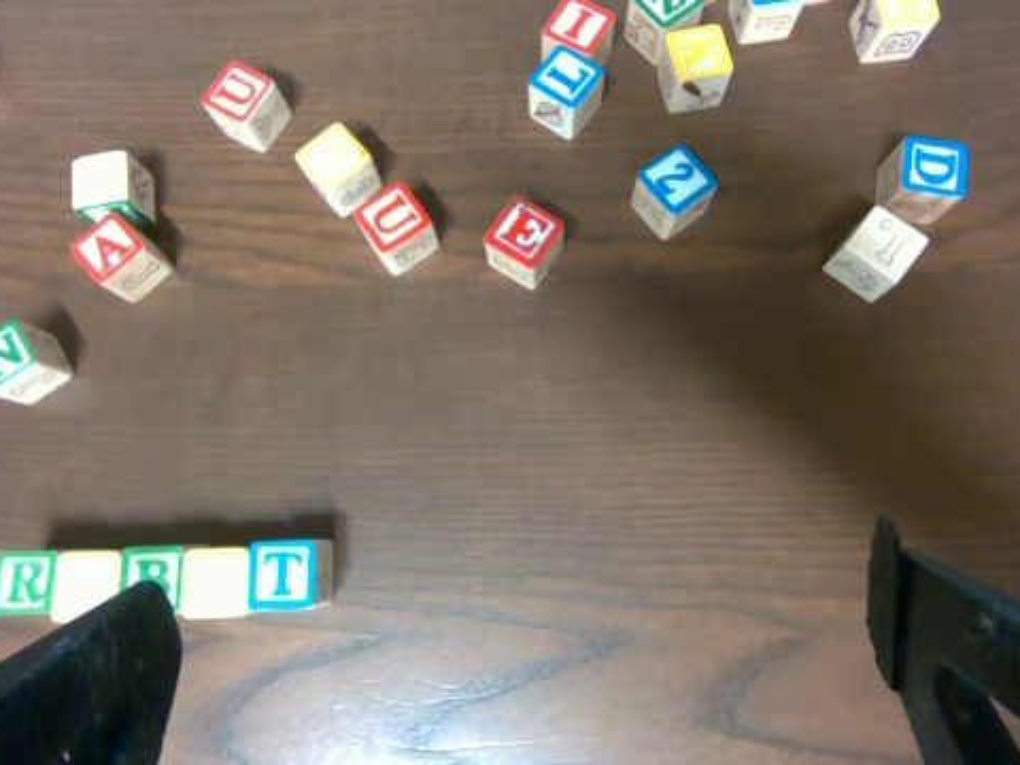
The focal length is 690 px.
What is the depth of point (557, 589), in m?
0.33
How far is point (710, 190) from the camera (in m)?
0.34
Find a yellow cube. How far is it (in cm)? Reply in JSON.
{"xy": [215, 566], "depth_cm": 30.9}
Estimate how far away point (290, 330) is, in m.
0.37
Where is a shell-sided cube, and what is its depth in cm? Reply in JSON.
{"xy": [882, 247], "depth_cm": 33.1}
